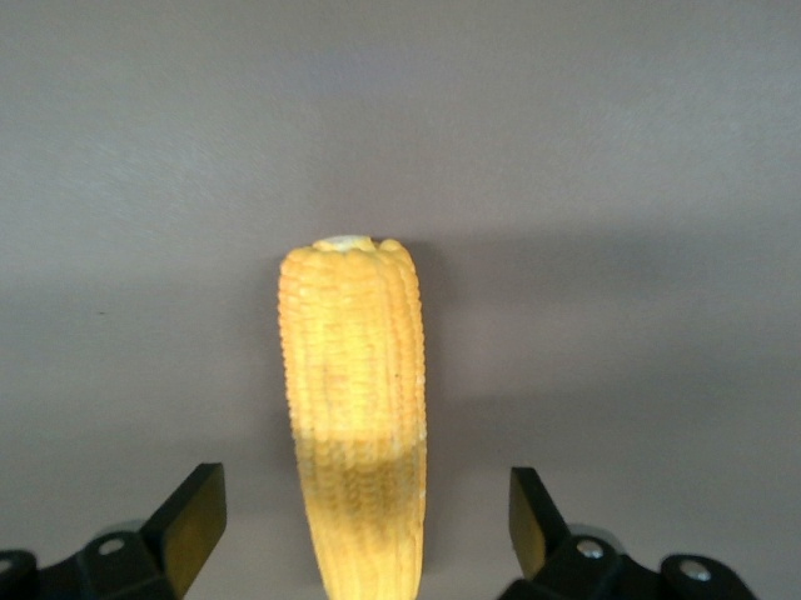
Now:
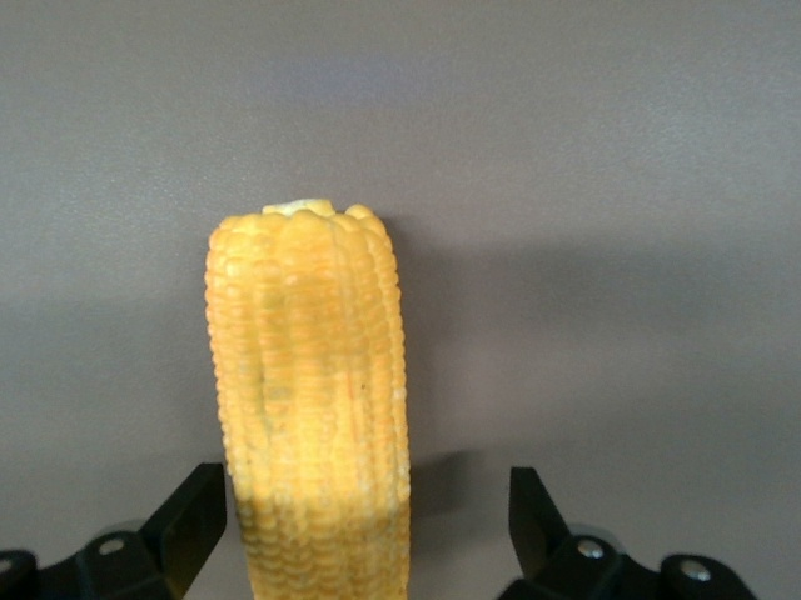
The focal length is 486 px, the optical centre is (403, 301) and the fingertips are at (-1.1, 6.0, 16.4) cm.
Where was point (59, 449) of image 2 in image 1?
[147, 420]
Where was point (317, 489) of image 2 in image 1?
[363, 448]
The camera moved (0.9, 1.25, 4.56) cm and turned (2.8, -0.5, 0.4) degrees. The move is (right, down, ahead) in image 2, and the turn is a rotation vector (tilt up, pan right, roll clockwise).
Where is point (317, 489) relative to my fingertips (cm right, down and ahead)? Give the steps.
Same point in image 1: (363, 448)
Lens distortion: small
Without the rotation = (363, 448) rotated by (-2.8, 0.5, -0.4) degrees = (368, 474)
Parallax in x = 368 − 317 = 51 px
Pixels from centre = 368 − 403 = -35 px
Depth = (focal length × move right − pixels from centre × move ahead) ÷ parallax = (486 × 0.9 − (-35) × 4.56) ÷ 51 = (437.4 − (-159.6)) ÷ 51 = 597 ÷ 51 = 11.7 cm
Right of the camera = (x − centre x) × depth ÷ focal length = (317 − 403) × 11.7 ÷ 486 = -2.1 cm
Down from the camera = (y − centre y) × depth ÷ focal length = (489 − 301) × 11.7 ÷ 486 = 4.5 cm
From the fingertips = (right, down, depth) − fingertips = (-2.1, 4.5, 11.7) − (-1.1, 6.0, 16.4) = (-1.0, -1.5, -4.7) cm
Between the fingers? no
